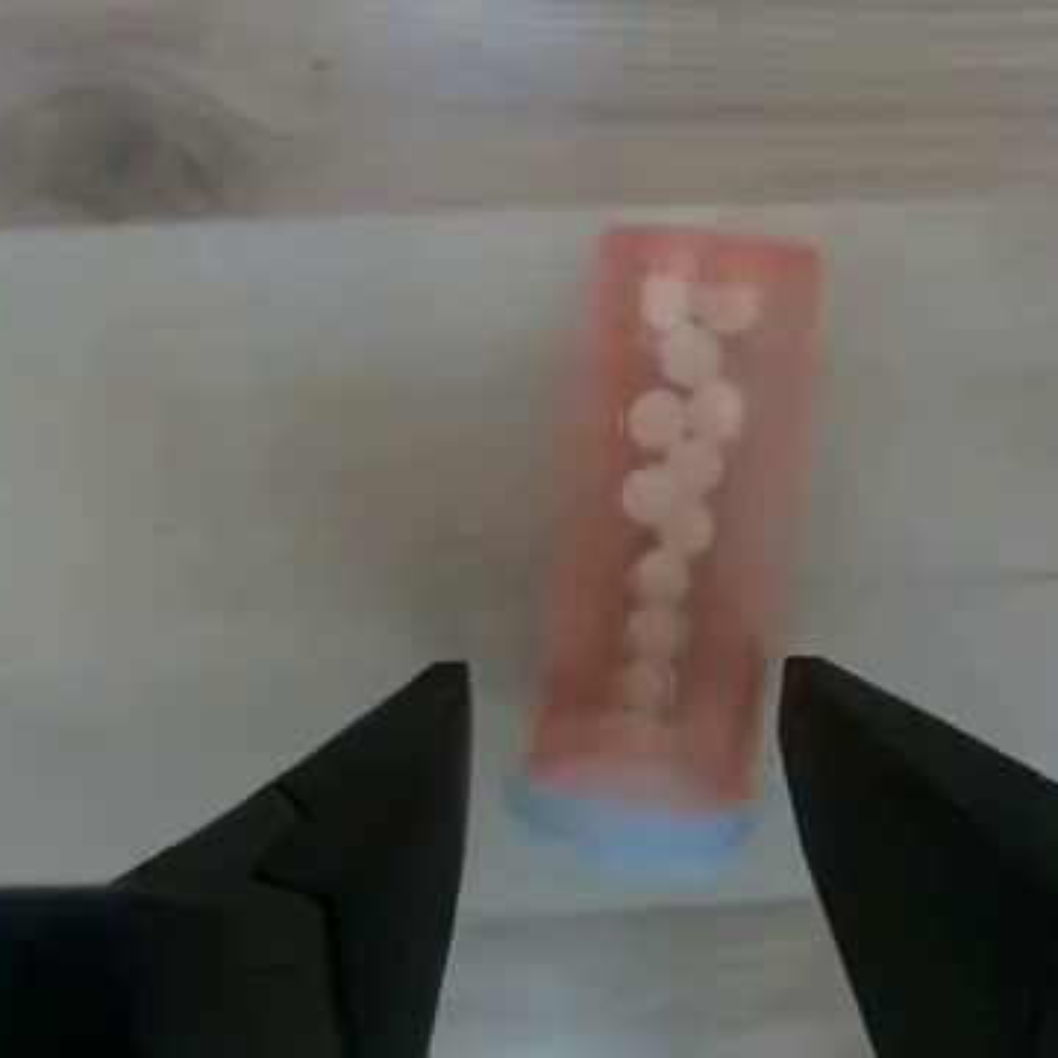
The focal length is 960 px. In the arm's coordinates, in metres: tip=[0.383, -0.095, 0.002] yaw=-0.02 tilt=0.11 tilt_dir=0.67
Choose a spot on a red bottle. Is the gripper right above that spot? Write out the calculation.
Red bottle: pixel (659, 530)
Going straight down, the gripper lands at: (620, 690)
Gap right in the image: about 0.004 m
Gap up in the image: about 0.019 m
Image right, in the arm's axes = (cos(yaw), sin(yaw)) = (cos(-0.02), sin(-0.02)) = (1.000, -0.020)
Image up, in the arm's axes = (-sin(yaw), cos(yaw)) = (0.020, 1.000)
Move = gap right * image right + gap up * image up = 0.004 * (1.000, -0.020) + 0.019 * (0.020, 1.000) = (0.004, 0.019) m
New position = tip + move = (0.383, -0.095) + (0.004, 0.019) = (0.387, -0.076) m
Distance to move = sqrt(0.004^2 + 0.019^2) = 0.019 m
Lined up (within 0.02 m)? 0.019 < 0.02, so yes
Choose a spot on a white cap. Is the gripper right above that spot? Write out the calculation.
White cap: pixel (624, 824)
Going straight down, the gripper lands at: (620, 690)
Gap right in the image: about 0.000 m
Gap up in the image: about -0.019 m
Image right, in the arm's axes = (cos(yaw), sin(yaw)) = (cos(-0.02), sin(-0.02)) = (1.000, -0.020)
Image up, in the arm's axes = (-sin(yaw), cos(yaw)) = (0.020, 1.000)
Move = gap right * image right + gap up * image up = 0.000 * (1.000, -0.020) + (-0.019) * (0.020, 1.000) = (0.000, -0.019) m
New position = tip + move = (0.383, -0.095) + (0.000, -0.019) = (0.383, -0.114) m
Distance to move = sqrt(0.000^2 + (-0.019)^2) = 0.019 m
Lined up (within 0.02 m)? 0.019 < 0.02, so yes
